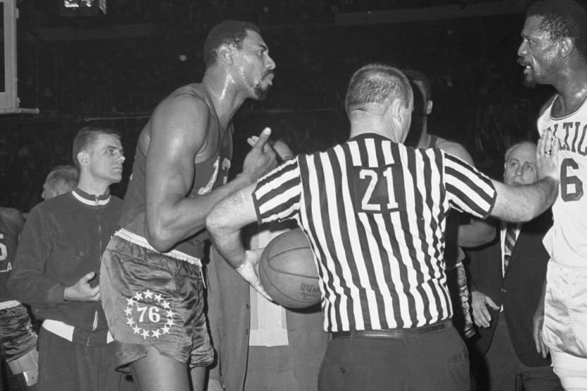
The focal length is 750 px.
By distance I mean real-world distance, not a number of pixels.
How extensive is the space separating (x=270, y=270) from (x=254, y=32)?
4.03 ft

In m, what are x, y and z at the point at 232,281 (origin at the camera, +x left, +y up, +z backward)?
(0.28, -0.40, -3.53)

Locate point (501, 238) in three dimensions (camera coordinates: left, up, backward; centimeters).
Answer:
(-129, -26, -459)

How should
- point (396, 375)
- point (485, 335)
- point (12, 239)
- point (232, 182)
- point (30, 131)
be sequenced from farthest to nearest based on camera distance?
1. point (30, 131)
2. point (12, 239)
3. point (485, 335)
4. point (232, 182)
5. point (396, 375)

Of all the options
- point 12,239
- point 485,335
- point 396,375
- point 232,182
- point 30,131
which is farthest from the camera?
point 30,131

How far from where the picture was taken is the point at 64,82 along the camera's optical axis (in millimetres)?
15220

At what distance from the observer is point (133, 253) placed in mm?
3288

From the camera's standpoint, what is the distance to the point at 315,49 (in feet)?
48.5

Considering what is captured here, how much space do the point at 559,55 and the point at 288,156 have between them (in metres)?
1.33

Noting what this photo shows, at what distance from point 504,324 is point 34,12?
1280 centimetres

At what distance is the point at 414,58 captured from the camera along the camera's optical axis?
14.3m

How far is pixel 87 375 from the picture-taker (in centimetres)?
407

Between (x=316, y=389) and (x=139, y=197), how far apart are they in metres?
1.17

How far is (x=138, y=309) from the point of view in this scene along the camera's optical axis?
320 centimetres

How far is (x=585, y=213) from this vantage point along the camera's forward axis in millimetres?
3124

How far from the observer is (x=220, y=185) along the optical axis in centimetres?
352

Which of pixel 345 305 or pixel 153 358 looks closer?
pixel 345 305

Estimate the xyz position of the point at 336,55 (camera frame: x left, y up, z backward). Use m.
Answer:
(-0.84, 2.76, -14.79)

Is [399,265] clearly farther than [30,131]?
No

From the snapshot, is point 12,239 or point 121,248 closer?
point 121,248

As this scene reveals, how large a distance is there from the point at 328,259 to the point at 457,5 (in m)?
12.3

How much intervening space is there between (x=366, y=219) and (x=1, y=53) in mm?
6958

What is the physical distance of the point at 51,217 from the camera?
169 inches
